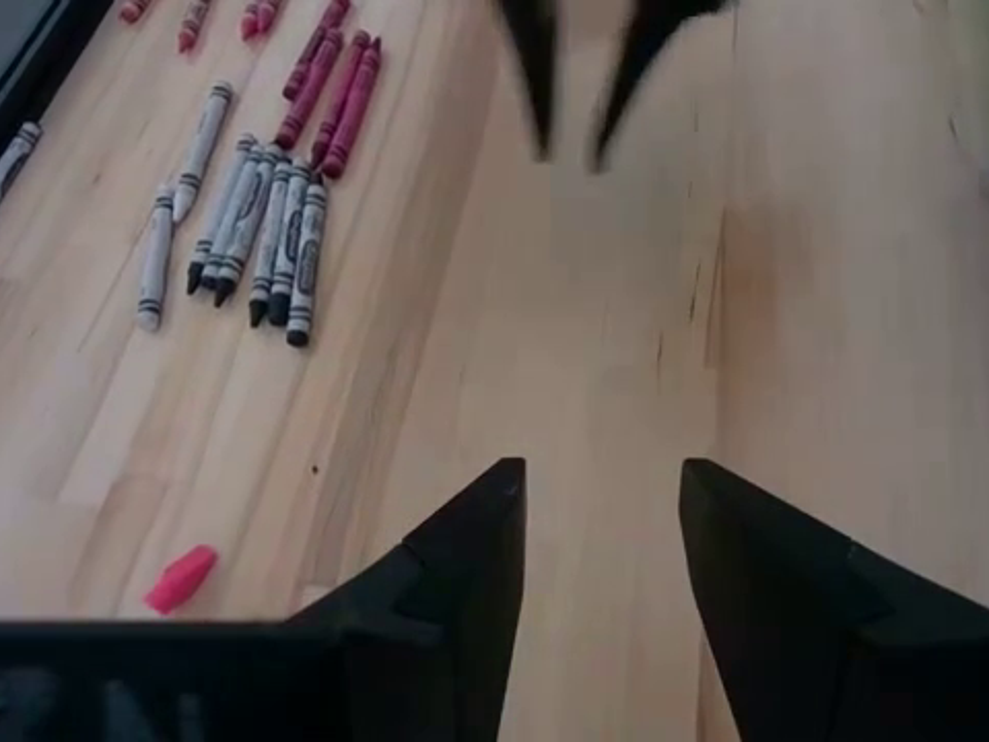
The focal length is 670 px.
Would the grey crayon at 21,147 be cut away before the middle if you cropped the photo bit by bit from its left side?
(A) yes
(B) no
A

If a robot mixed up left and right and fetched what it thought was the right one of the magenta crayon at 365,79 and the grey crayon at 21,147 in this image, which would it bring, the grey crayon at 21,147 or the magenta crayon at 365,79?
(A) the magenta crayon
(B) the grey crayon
B

